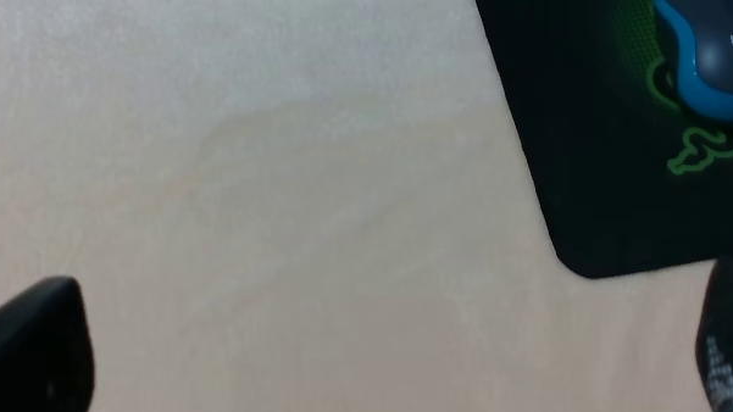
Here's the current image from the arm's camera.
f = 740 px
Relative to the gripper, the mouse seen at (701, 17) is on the right.
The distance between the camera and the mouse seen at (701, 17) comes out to 15.6 inches.
